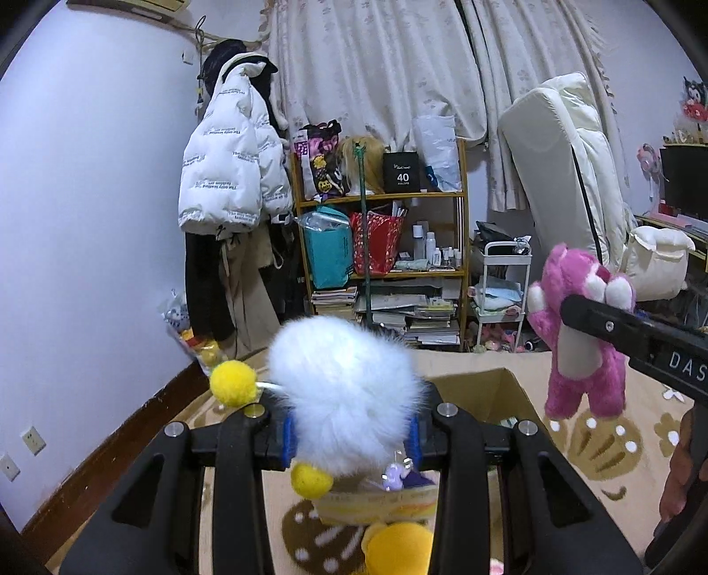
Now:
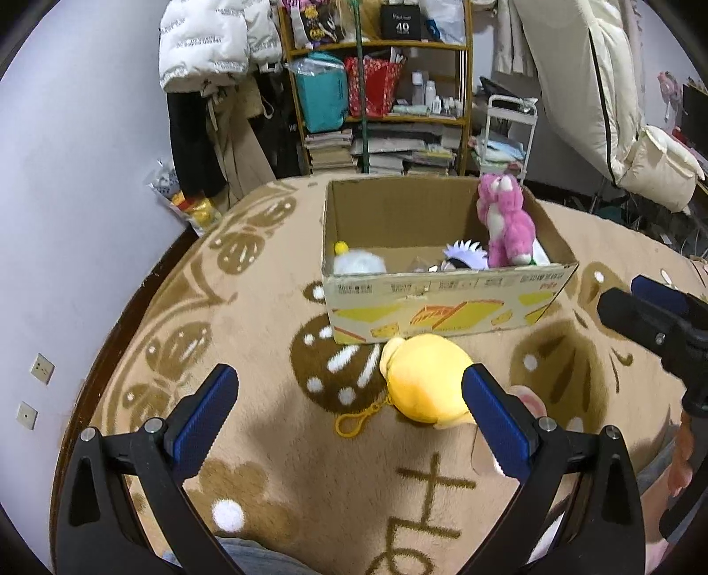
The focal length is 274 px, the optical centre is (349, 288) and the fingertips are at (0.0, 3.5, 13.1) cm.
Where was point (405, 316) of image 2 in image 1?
[383, 512]
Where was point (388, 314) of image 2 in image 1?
[366, 511]
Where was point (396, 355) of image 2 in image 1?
[375, 539]
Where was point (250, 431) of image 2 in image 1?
out of view
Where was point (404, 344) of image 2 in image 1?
[384, 530]
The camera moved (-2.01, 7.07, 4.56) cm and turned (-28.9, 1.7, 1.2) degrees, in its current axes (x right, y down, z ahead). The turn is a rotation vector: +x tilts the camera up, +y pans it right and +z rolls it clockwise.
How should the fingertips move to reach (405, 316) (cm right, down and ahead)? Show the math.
Match in image 1: (383, 512)
Lens distortion: too large to triangulate
Estimated depth ≈ 24.1 cm
Right of the camera = (x - centre x) · depth / focal length = (405 - 349) · 24.1 / 274 = 4.9 cm
Down from the camera = (y - centre y) · depth / focal length = (316 - 288) · 24.1 / 274 = 2.5 cm
From the fingertips = (right, down, depth) - fingertips = (4.9, 2.5, 24.1) - (0.0, 3.5, 13.1) = (4.9, -1.0, 11.0) cm
Between the fingers? no
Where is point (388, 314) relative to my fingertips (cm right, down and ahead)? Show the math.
Match in image 1: (366, 511)
Lens distortion: too large to triangulate
Estimated depth ≈ 23.6 cm
Right of the camera = (x - centre x) · depth / focal length = (388 - 349) · 23.6 / 274 = 3.4 cm
Down from the camera = (y - centre y) · depth / focal length = (314 - 288) · 23.6 / 274 = 2.2 cm
From the fingertips = (right, down, depth) - fingertips = (3.4, 2.2, 23.6) - (0.0, 3.5, 13.1) = (3.4, -1.3, 10.5) cm
Between the fingers? no
